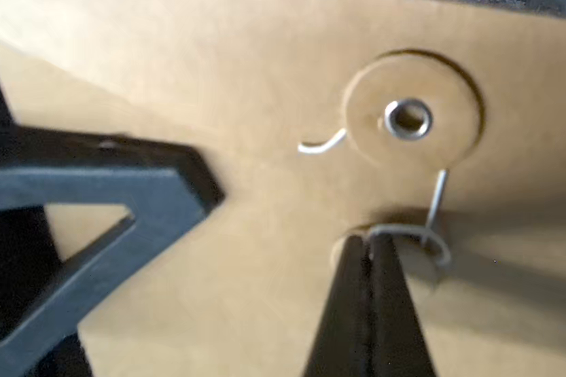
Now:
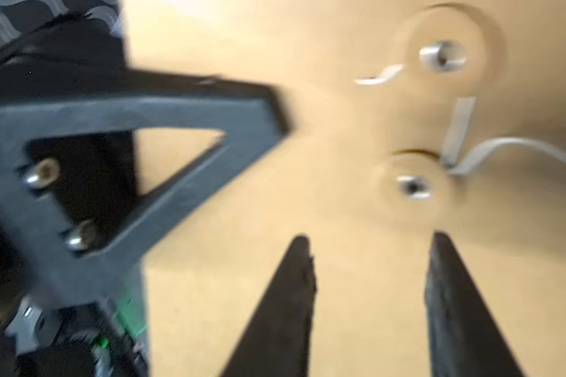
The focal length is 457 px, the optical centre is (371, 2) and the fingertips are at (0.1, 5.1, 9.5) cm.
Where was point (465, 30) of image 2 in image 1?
[435, 84]
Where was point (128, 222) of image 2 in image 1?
[32, 308]
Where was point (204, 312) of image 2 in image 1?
out of view
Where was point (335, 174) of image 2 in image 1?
[285, 247]
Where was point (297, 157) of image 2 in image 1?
[236, 226]
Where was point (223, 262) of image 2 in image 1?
[167, 331]
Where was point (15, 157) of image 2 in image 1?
out of view
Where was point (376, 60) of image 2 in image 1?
[319, 120]
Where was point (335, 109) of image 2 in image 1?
[275, 175]
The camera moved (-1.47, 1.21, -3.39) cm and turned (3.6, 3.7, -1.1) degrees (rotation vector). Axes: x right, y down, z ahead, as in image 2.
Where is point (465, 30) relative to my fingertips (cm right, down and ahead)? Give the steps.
Same point in image 1: (435, 84)
Lens distortion: small
With the camera's turn undone = (435, 84) rotated by (-3.6, -3.7, 1.1) degrees = (404, 114)
Disparity in y = 114 - 30 = 84 px
Pixels from centre = 114 - 2 = 112 px
Depth = (focal length · move down - pixels from centre · move ahead) / disparity = (457 · 1.21 - 112 · (-3.39)) / 84 = (552.97 - (-379.68)) / 84 = 932.65 / 84 = 11.1 cm
Right of the camera = (x - centre x) · depth / focal length = (465 - 371) · 11.1 / 457 = 2.3 cm
Down from the camera = (y - centre y) · depth / focal length = (30 - 2) · 11.1 / 457 = 0.7 cm
Offset = (right, down, depth) - fingertips = (2.3, 0.7, 11.1) - (0.1, 5.1, 9.5) = (2.2, -4.4, 1.6) cm
Would closing now pinch that exact spot? no
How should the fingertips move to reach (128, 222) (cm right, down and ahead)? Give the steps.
Same point in image 1: (32, 308)
Lens distortion: small
With the camera's turn undone = (32, 308) rotated by (-3.6, -3.7, 1.1) degrees = (-41, 362)
Disparity in x = -41 - 128 = -169 px
Pixels from centre = -41 - 371 = -412 px
Depth = (focal length · move right - pixels from centre · move ahead) / disparity = (457 · (-1.47) - (-412) · (-3.39)) / (-169) = (-671.79 - 1396.68) / (-169) = -2068.47 / (-169) = 12.2 cm
Right of the camera ≈ -6.5 cm
Down from the camera ≈ 5.5 cm
Offset = (right, down, depth) - fingertips = (-6.5, 5.5, 12.2) - (0.1, 5.1, 9.5) = (-6.6, 0.4, 2.7) cm
Would closing now pinch that exact spot? no
